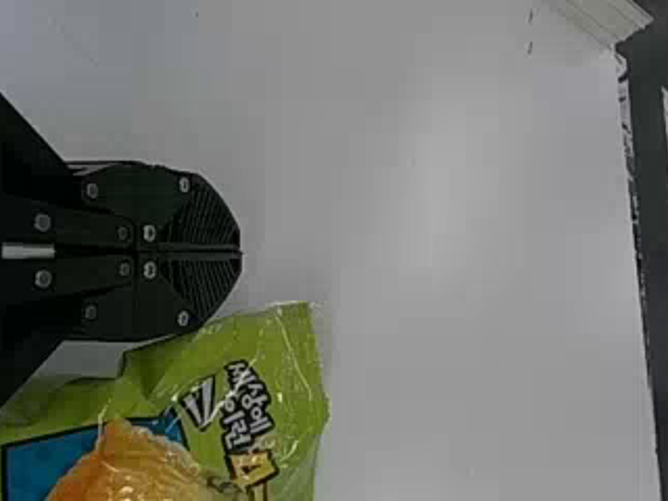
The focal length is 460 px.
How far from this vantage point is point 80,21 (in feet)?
0.742

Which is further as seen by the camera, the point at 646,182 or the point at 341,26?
the point at 646,182

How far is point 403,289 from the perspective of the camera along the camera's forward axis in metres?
0.278

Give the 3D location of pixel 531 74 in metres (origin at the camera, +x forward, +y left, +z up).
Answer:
(0.389, -0.177, 0.159)

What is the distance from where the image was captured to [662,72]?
2.233 meters

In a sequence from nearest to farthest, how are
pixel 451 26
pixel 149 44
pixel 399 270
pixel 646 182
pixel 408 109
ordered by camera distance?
pixel 149 44
pixel 399 270
pixel 408 109
pixel 451 26
pixel 646 182

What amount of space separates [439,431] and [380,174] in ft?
0.534

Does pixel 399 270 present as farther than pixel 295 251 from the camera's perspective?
Yes

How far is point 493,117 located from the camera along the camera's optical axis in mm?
353

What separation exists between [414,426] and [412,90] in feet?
0.735

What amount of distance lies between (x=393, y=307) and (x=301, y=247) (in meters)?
0.067

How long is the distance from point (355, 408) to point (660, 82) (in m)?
2.769

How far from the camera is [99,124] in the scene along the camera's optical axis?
0.722 feet

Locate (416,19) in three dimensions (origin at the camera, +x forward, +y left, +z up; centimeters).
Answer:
(33.5, -6.2, 17.4)

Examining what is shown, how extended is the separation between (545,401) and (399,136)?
0.708 ft

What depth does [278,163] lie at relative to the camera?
258mm

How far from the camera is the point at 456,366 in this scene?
0.930 feet

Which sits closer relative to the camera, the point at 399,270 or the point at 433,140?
the point at 399,270

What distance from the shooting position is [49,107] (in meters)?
0.213

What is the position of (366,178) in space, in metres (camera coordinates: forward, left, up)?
(0.283, -0.021, 0.045)

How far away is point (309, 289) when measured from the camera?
25.0cm

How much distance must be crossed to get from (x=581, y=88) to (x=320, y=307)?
0.361m

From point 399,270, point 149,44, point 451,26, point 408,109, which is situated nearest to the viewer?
point 149,44
